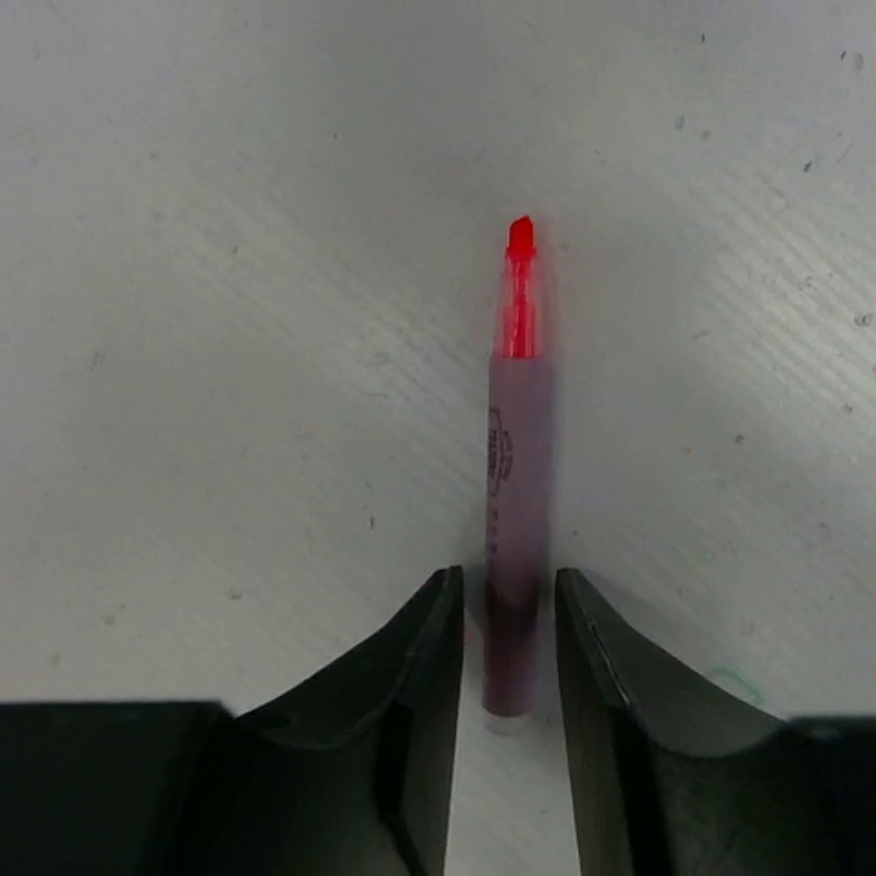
The pen: how long? 4.1 inches.
I'm curious how wide the pen is. 0.5 inches.
The pen is how far from the camera? 5.6 inches.
